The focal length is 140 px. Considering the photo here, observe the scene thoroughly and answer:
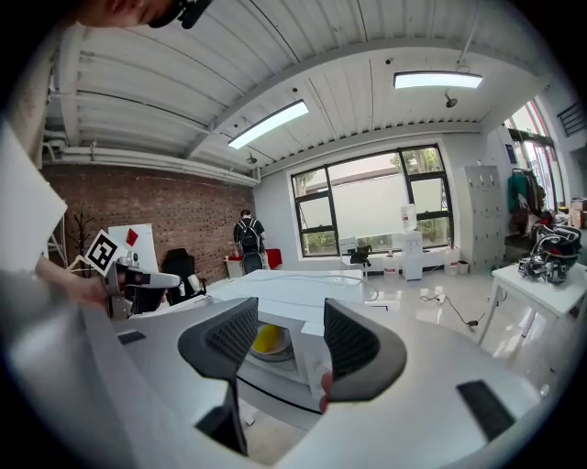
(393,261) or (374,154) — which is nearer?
(393,261)

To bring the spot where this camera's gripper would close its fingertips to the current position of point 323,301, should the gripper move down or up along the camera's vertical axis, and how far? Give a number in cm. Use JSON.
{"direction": "down", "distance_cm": 9.9}

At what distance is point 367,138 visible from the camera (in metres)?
2.271

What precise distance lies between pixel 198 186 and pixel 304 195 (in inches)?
97.48

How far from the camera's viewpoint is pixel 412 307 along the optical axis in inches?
52.63

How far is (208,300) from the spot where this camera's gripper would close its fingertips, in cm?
40.9

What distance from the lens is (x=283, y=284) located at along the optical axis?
1.348ft

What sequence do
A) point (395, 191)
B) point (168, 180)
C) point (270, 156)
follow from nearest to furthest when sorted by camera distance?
point (168, 180) < point (395, 191) < point (270, 156)

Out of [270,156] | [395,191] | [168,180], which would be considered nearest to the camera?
[168,180]

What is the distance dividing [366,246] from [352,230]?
48.2 cm

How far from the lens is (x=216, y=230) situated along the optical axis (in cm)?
281.0

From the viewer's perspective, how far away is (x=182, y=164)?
6.051ft

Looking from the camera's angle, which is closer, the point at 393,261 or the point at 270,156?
the point at 393,261

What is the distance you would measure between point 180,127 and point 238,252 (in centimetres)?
276.1

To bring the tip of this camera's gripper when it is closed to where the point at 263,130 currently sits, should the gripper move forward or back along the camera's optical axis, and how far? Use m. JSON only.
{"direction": "forward", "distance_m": 1.456}

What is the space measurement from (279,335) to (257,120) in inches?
100.17

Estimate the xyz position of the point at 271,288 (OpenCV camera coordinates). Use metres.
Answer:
(-0.067, 0.165, 0.397)

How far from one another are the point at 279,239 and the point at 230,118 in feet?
9.129

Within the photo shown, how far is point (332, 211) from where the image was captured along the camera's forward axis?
3172 mm

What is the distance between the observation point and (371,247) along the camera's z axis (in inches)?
112.59

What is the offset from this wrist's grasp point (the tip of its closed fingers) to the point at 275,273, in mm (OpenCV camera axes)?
(-62, 105, 419)

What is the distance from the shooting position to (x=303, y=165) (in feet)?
10.228

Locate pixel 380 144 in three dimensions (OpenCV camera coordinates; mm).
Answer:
(1755, -1802, 2261)

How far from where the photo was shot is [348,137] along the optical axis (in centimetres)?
244.4

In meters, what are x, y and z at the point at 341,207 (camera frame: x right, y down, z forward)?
(1.115, -0.593, 3.088)

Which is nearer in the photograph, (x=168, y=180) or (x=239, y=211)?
(x=168, y=180)

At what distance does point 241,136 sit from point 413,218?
2.942m
